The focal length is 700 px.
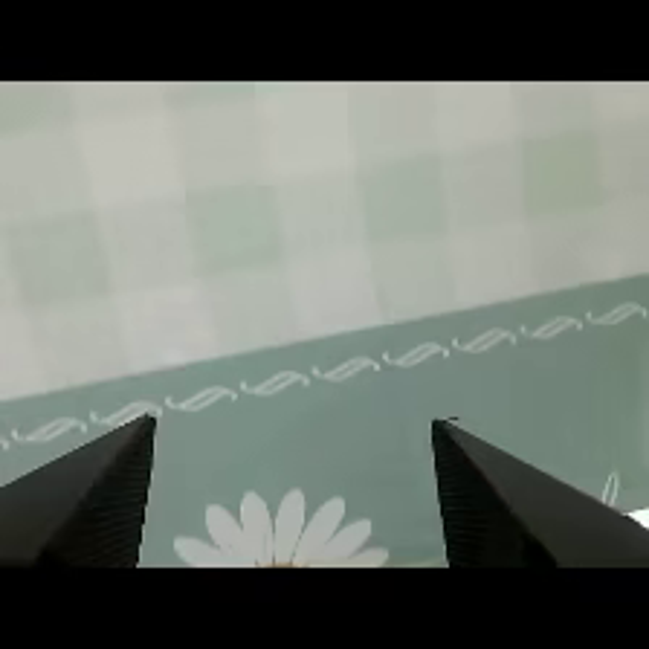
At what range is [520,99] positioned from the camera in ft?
1.058

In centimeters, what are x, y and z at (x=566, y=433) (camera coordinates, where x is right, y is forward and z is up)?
(13.5, 35.6, -5.0)

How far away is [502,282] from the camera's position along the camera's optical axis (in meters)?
0.337

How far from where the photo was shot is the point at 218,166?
0.306 m

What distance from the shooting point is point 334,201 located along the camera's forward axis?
317 millimetres

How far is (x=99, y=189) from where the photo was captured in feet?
0.987

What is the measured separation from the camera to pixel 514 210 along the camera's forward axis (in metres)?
0.332

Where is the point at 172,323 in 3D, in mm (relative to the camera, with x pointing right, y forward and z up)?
(-59, 316, 6)

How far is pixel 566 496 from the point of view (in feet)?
0.293

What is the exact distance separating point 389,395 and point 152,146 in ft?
0.521

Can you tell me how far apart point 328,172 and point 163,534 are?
0.187 metres

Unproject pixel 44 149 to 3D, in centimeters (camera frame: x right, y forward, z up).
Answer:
(-10.9, 29.5, 7.9)

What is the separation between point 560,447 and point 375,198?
0.161 metres

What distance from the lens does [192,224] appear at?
0.309m

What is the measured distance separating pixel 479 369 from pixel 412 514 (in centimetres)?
8.0

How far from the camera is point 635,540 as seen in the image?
79 millimetres

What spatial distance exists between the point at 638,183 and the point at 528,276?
0.070m

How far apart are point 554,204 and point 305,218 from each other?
12.2cm
